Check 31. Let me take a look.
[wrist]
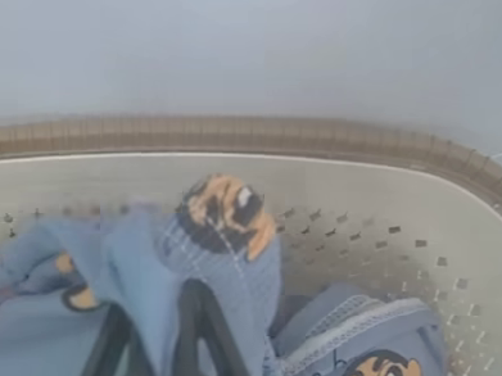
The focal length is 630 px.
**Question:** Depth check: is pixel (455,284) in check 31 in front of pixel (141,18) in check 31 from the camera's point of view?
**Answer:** no

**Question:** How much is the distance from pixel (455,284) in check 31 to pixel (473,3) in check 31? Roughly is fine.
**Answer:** 0.14 m

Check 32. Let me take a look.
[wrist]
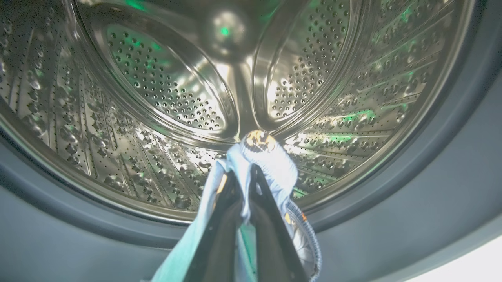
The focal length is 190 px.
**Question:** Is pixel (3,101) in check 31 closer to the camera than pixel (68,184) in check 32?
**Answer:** no

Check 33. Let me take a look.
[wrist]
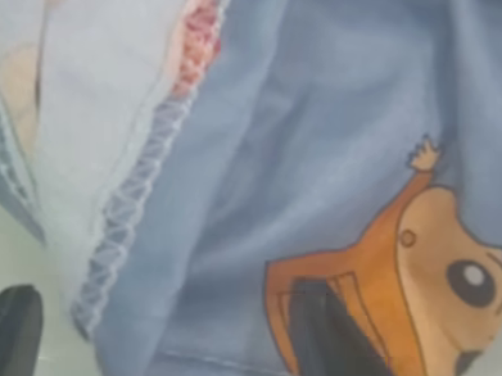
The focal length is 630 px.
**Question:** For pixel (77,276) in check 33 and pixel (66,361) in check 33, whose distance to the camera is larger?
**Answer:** pixel (66,361) in check 33

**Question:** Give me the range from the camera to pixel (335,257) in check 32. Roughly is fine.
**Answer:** 0.15 m

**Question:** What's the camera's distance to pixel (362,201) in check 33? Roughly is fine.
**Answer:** 0.10 m

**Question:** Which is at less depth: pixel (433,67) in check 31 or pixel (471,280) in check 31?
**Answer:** pixel (433,67) in check 31

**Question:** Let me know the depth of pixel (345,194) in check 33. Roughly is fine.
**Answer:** 0.10 m

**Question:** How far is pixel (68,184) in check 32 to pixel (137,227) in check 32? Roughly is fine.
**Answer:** 0.06 m

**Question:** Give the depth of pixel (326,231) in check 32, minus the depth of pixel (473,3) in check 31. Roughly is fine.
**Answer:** -0.03 m

